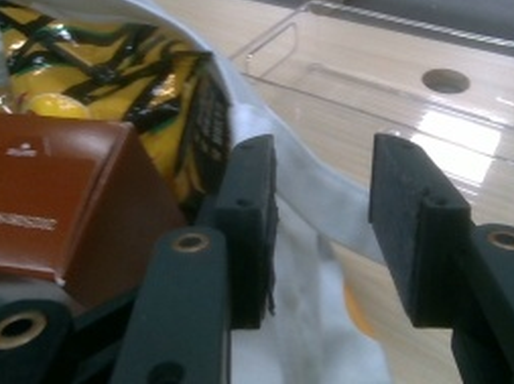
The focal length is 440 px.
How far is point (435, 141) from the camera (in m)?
0.403
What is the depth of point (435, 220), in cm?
7.2
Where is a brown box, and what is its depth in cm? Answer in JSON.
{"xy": [27, 192], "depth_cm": 12.6}
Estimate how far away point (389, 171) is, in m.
0.090
